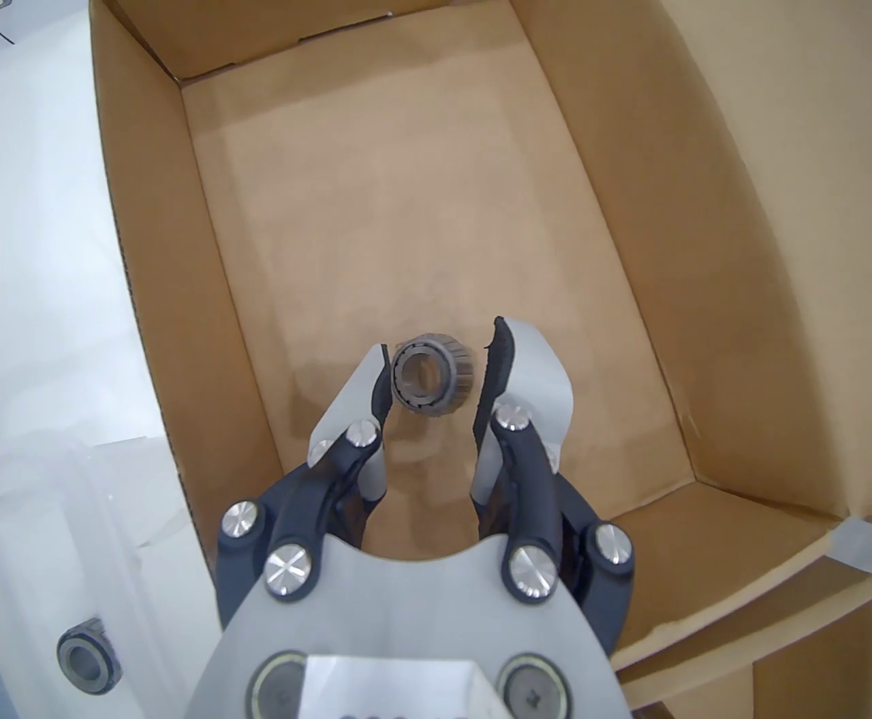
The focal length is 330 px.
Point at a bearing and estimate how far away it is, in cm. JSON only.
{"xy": [432, 376], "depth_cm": 13.0}
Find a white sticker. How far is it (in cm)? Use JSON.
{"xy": [391, 687], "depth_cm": 4.2}
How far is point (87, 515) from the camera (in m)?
0.160
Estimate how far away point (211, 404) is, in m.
0.123
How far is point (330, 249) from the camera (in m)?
0.165
